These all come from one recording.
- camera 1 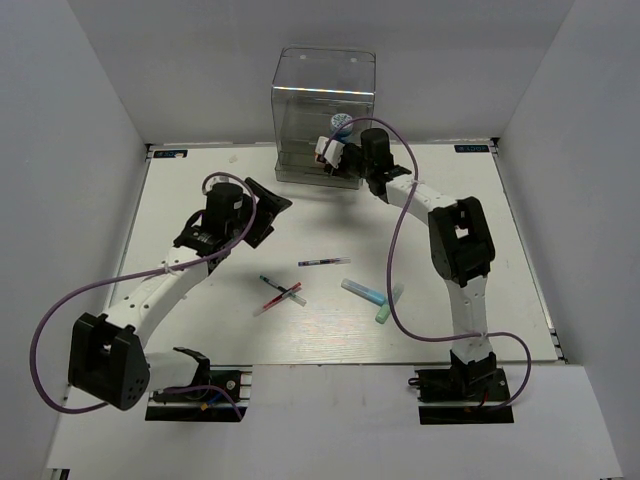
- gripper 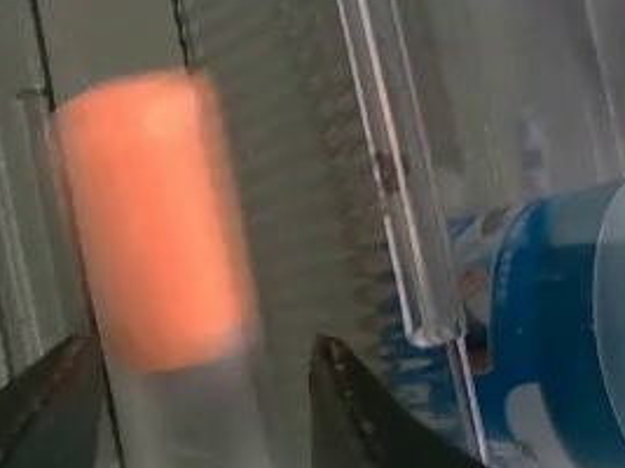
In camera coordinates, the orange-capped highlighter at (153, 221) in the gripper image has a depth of 14.1 centimeters.
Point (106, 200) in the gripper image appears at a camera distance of 14.2 centimeters.
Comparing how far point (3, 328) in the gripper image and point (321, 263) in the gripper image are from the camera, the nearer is point (321, 263) in the gripper image.
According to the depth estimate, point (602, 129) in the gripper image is 29.7 centimeters from the camera.
